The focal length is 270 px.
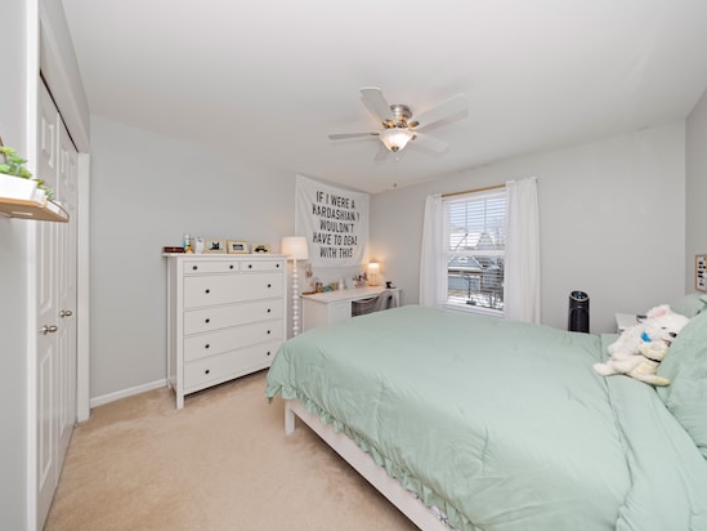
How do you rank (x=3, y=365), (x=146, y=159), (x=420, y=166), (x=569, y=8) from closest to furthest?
(x=3, y=365)
(x=569, y=8)
(x=146, y=159)
(x=420, y=166)

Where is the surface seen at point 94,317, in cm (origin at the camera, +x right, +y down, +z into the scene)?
(-219, 44, 234)

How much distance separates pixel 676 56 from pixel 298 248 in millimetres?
3258

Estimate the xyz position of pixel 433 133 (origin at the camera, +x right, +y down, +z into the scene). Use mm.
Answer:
(751, -1235, 2535)

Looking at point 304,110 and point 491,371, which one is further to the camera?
point 304,110

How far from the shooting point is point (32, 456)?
100cm

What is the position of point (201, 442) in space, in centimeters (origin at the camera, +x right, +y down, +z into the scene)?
(-105, 123, 192)

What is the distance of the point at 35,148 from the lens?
0.98 meters

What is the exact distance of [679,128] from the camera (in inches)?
88.5

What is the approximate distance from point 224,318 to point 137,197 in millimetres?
1347

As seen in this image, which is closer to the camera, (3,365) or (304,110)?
(3,365)

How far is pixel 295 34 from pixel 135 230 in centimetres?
218

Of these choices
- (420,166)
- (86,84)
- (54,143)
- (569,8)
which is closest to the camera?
(569,8)

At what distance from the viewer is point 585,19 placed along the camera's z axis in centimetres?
130

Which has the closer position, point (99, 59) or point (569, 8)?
point (569, 8)

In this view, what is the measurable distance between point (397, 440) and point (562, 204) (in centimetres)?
295

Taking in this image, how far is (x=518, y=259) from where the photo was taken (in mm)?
3083

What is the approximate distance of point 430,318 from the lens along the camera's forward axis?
7.91 ft

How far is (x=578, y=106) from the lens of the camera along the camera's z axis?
2.05m

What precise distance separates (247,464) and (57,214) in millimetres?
1677

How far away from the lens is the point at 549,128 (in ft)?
7.84

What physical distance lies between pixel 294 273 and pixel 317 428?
2109 mm

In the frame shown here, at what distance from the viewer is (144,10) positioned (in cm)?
130
